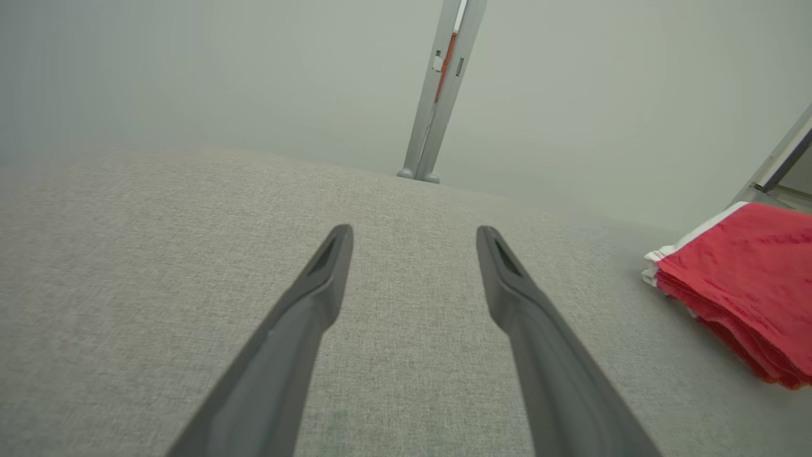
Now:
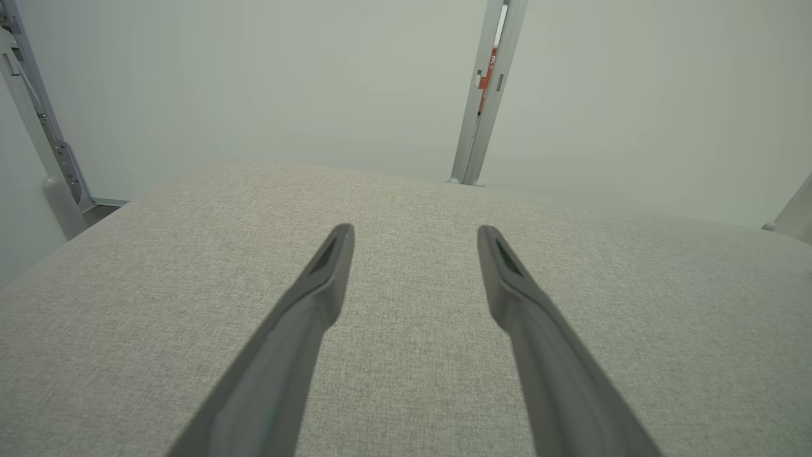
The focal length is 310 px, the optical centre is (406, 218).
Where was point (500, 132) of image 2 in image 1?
[457, 123]
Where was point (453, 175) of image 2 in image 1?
[405, 165]
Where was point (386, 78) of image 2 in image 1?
[332, 50]
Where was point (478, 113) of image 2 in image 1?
[435, 100]
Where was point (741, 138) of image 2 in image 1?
[689, 145]
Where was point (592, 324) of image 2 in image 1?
hidden
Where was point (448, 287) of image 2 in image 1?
[375, 323]
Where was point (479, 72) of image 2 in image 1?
[438, 53]
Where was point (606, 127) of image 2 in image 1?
[564, 125]
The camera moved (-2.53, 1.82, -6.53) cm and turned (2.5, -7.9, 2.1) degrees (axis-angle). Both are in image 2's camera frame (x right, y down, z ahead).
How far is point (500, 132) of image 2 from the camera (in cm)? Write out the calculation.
Same point in image 1: (457, 123)
Lens distortion: small
Without the rotation = (457, 123) rotated by (-2.5, 7.9, -2.1) degrees = (498, 132)
Parallax in x = 498 - 500 = -2 px, too small to triangulate
Estimated depth ~ 74.3 cm
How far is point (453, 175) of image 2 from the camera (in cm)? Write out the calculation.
Same point in image 1: (405, 165)
Lens distortion: small
Without the rotation = (405, 165) rotated by (-2.5, 7.9, -2.1) degrees = (446, 178)
Parallax in x = 446 - 453 = -7 px, too small to triangulate
Estimated depth ~ 80.2 cm
